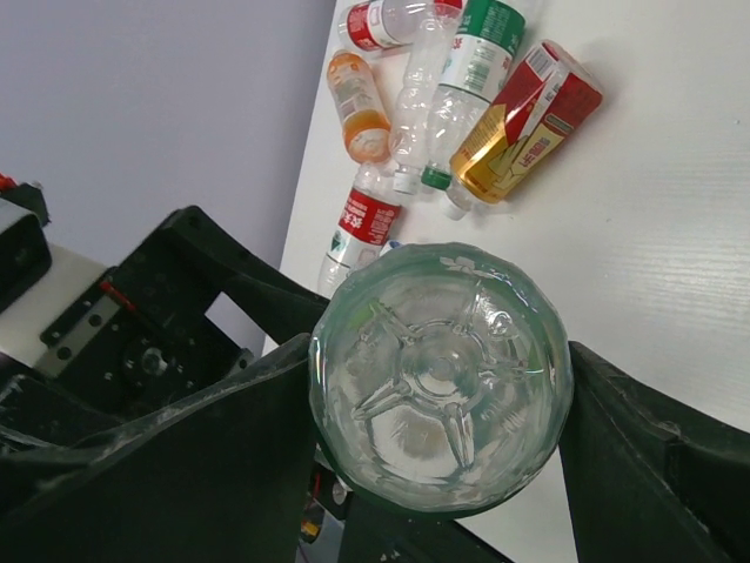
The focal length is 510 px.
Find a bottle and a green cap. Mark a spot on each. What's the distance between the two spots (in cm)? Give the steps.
Bottle: at (349, 71), depth ≈ 69.6 cm
Green cap: at (435, 179), depth ≈ 54.0 cm
Gap across the image ≈ 21.8 cm
Depth gap = 69.6 - 54.0 = 15.6 cm
Total distance = √(gap across the image² + depth gap²) = √(21.8² + 15.6²) = 26.8 cm
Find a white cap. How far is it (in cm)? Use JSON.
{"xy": [453, 212], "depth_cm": 51.3}
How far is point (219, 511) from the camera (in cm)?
7.5
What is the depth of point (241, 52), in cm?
82.6
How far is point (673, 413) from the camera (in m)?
0.087
